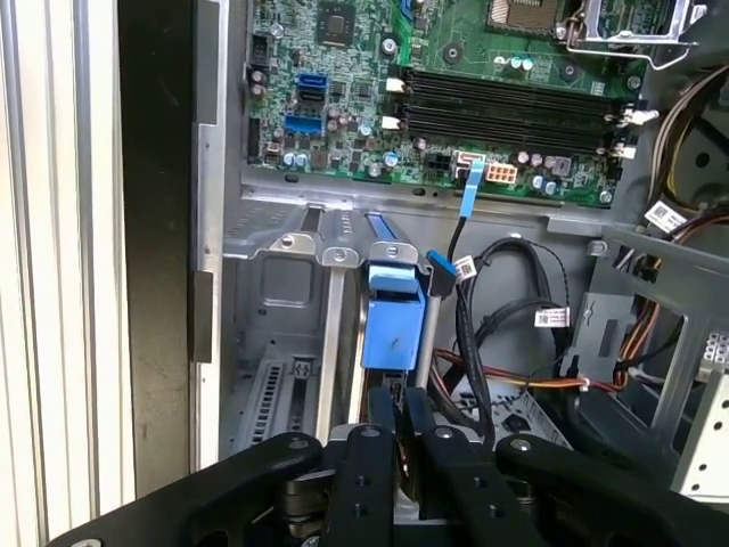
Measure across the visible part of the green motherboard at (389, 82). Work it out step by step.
True size ~ 23.5 cm
Edge pixels: (247, 67), (621, 107)
Size in pixels = sqrt((621 - 247)**2 + (107 - 67)**2) = 376 px
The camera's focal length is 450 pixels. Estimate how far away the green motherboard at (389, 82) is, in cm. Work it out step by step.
Distance = focal length * true size / size in pixels = 450 * 23.5 / 376 = 28.1 cm
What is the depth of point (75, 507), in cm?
36.6
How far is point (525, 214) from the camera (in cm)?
32.2
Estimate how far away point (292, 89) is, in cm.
27.5
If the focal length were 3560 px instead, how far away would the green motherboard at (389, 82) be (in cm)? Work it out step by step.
Distance = focal length * true size / size in pixels = 3560 * 23.5 / 376 = 222.5 cm
